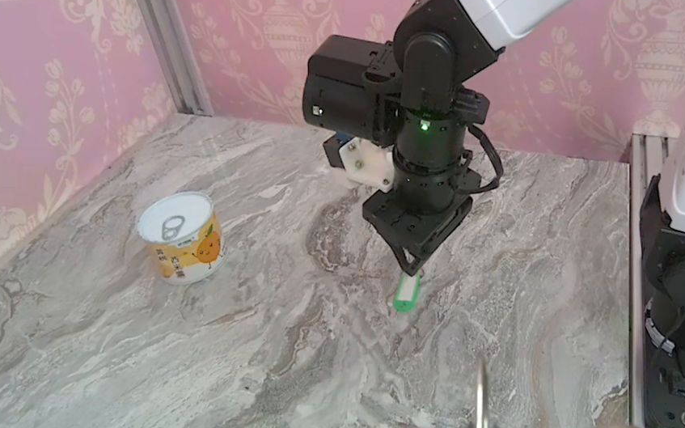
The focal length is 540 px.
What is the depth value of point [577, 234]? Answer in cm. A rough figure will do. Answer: 59 cm
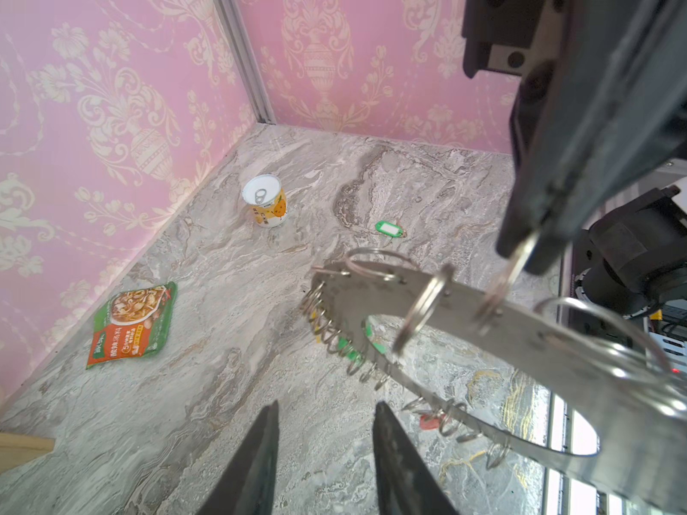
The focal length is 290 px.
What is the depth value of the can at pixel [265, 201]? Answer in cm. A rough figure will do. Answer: 51 cm
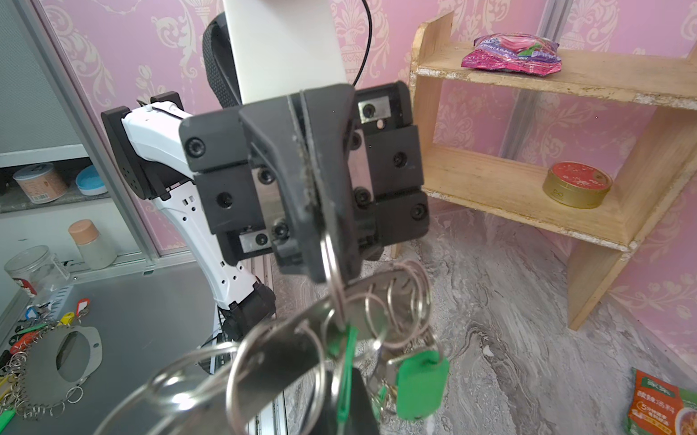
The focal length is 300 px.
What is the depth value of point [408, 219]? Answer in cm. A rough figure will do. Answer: 14 cm
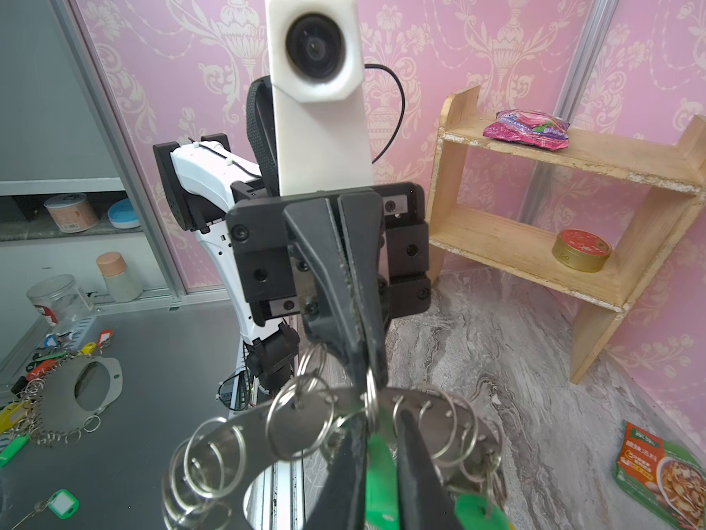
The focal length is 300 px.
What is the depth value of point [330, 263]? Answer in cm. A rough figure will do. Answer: 11 cm
